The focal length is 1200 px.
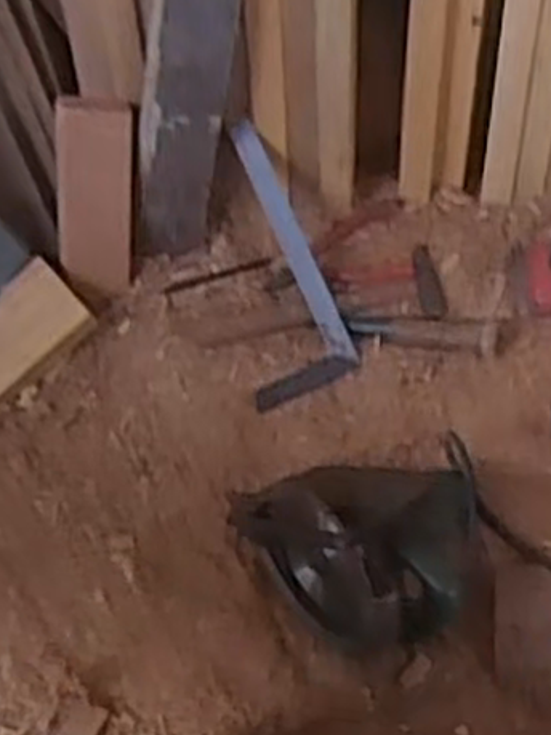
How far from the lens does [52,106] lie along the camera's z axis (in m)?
1.36

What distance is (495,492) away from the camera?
132.5 centimetres

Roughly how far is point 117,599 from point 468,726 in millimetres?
402

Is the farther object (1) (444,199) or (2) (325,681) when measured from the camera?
(1) (444,199)

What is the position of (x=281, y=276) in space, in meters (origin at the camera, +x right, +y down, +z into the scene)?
(0.008, -0.103, 1.412)

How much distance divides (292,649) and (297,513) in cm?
18.0

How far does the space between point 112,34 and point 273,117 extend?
190 millimetres

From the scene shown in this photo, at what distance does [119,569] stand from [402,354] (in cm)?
40.4

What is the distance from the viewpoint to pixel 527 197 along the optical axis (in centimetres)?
143.0

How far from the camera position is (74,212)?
4.514 feet

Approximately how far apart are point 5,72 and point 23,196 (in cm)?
13.0

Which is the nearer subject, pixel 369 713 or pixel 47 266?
pixel 369 713

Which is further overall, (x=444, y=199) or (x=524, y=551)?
(x=444, y=199)

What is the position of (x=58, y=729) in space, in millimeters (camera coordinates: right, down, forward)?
(-219, 365, 1197)

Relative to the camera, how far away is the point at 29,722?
120.7cm

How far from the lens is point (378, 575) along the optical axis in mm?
1126

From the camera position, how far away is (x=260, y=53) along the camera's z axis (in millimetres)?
1298

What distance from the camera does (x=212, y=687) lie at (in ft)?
4.02

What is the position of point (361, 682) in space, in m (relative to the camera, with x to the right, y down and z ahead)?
(0.092, 0.340, 1.265)

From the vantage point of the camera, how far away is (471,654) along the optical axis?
123.4 cm

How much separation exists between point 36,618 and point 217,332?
0.38 metres
